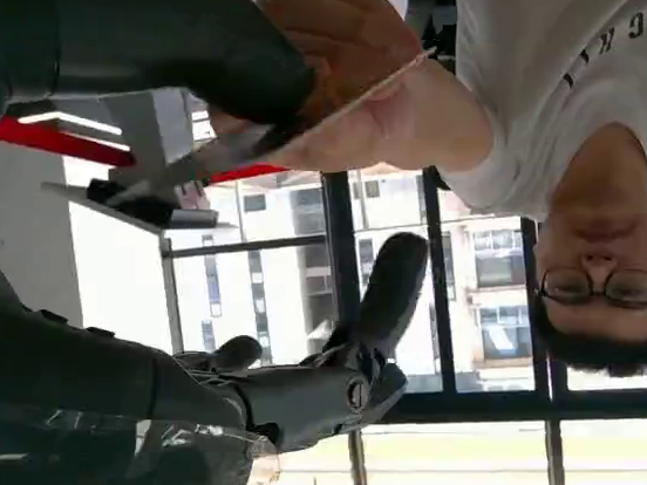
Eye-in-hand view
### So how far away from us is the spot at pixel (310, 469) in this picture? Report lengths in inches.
Approximately 157.9 in

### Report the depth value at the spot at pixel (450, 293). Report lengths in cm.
Approximately 351.8 cm

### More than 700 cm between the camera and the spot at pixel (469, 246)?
No

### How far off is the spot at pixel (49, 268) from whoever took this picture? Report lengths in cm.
Approximately 270.0 cm

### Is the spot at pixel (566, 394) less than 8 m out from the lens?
Yes

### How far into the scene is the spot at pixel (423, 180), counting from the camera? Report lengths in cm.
Approximately 347.3 cm

